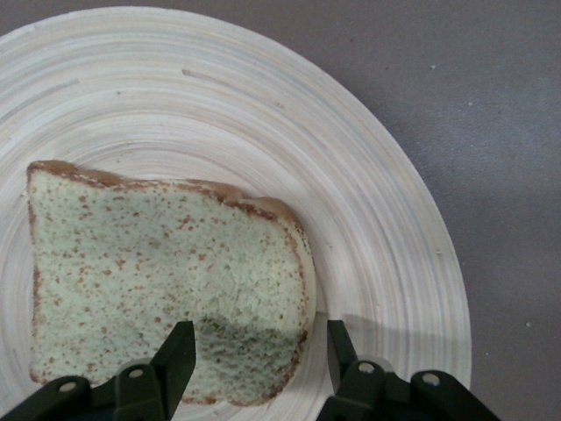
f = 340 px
the bread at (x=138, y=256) side relative to gripper (left/right) = left
the plate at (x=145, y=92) side relative to gripper (left/right) = left
the plate forward offset from the gripper tips along the gripper's pointing direction = 0.6 cm
